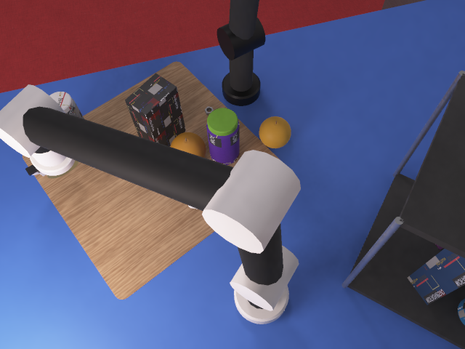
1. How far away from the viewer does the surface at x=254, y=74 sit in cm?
About 105.8 cm.
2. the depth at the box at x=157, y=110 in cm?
87.2 cm.
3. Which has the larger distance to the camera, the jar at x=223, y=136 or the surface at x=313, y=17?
The surface at x=313, y=17, it's more distant.
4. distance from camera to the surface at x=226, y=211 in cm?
It's about 43.4 cm away.
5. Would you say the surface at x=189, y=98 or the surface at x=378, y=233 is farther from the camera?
I'd go with the surface at x=189, y=98.
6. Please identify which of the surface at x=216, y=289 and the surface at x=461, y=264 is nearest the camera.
Pretty sure it's the surface at x=461, y=264.
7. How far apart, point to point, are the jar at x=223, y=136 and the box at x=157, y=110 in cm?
14.5 cm or so.
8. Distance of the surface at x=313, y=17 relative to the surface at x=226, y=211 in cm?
About 206.2 cm apart.
